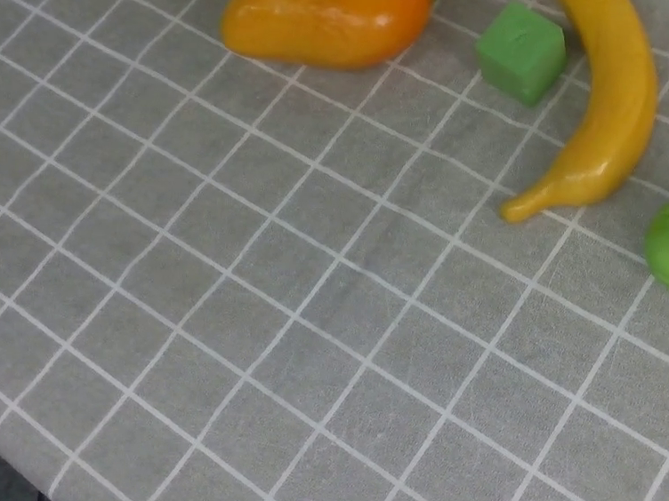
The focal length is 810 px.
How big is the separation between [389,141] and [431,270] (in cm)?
8.5

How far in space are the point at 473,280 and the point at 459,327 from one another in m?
0.03

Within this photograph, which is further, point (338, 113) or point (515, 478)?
point (338, 113)

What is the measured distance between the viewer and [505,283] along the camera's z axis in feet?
1.32

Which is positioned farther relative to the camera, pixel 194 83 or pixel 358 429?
pixel 194 83

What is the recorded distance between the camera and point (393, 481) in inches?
14.65

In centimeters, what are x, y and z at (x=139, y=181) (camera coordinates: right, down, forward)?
(-11.2, -4.0, 48.5)

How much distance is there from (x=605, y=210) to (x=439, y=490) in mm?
166

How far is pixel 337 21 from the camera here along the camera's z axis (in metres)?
0.45

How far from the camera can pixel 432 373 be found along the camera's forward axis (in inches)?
15.35

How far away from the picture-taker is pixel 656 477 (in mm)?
345

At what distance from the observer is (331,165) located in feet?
1.50

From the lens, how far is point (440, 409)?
38.1cm

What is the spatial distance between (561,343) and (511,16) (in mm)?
179

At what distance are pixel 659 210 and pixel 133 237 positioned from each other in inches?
11.15

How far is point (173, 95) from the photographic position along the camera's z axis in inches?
19.99

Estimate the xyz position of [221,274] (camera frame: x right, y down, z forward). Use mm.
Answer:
(-60, 13, 444)

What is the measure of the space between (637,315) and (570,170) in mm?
79

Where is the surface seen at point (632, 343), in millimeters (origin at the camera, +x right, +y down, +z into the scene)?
(142, 45, 373)

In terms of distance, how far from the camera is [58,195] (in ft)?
1.62

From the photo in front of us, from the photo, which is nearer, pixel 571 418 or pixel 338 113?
pixel 571 418
